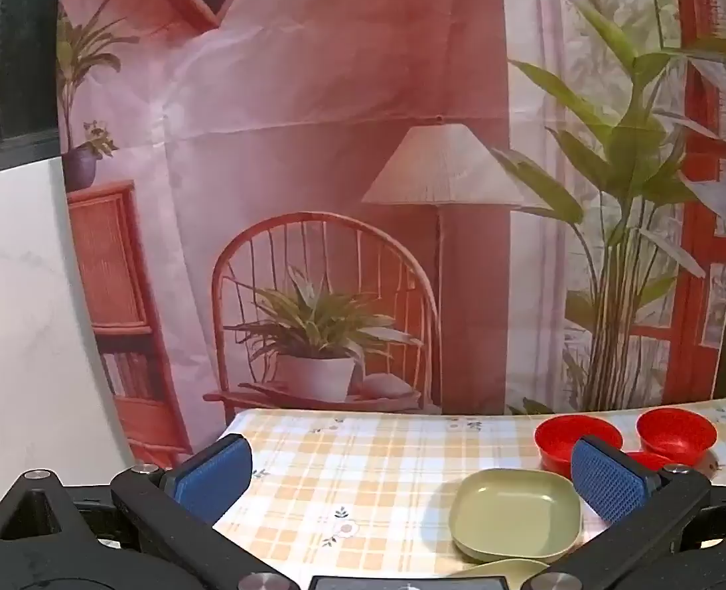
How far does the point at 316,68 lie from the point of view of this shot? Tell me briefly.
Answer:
I'd say 0.662 m.
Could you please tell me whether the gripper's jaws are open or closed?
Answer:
The gripper's jaws are open.
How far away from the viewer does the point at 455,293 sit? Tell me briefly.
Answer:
0.752 m.
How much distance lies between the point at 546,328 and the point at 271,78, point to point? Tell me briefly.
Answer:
roughly 0.567 m
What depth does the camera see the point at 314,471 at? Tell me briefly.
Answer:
Looks like 0.643 m.
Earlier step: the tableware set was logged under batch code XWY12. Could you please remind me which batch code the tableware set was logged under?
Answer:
The tableware set was logged under batch code XWY12.
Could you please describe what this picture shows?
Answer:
A robot gripper with blue pads is held over a table with a checked cloth, where there are red bowls and green dishes, in front of a backdrop printed with a chair, a lamp and plants.
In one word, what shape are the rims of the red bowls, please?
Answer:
Round
